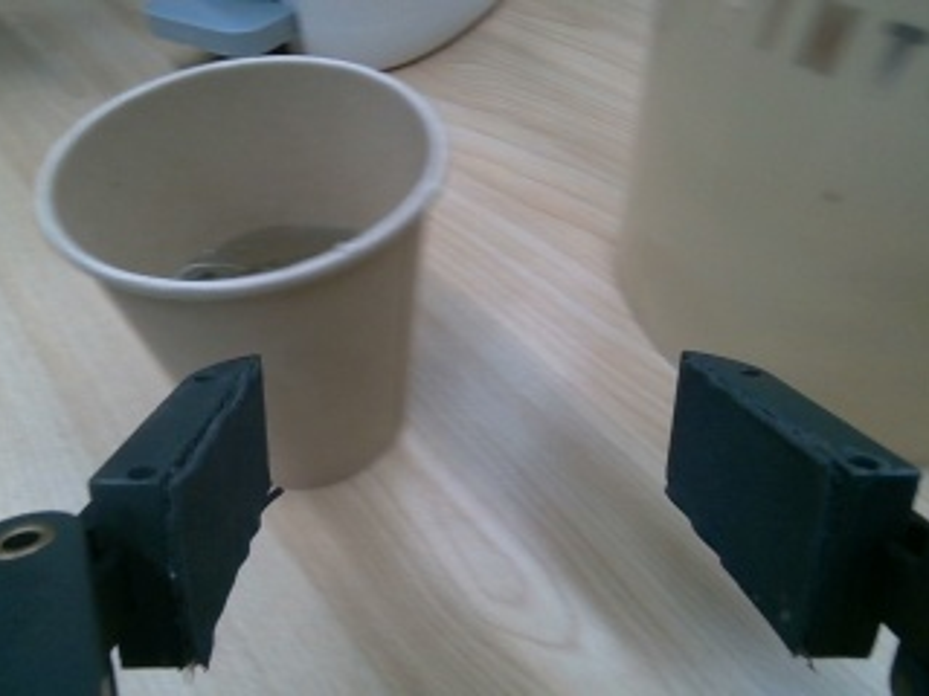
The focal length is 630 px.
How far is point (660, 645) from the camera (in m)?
0.137
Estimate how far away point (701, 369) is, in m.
0.086
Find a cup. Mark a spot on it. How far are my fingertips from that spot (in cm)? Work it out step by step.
Where the fingertips would meet: pixel (466, 384), depth ~ 11.2 cm
Cup: pixel (239, 262), depth ~ 15.7 cm
Ahead = object depth - fingertip depth = 15.7 - 11.2 = 4.5 cm
Right of the fingertips ~ -5.3 cm
Down from the fingertips ~ -2.8 cm
Distance = sqrt(ahead**2 + right**2 + down**2) = sqrt(4.5**2 + (-5.3)**2 + (-2.8)**2) = 7.5 cm
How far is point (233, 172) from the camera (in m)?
0.151
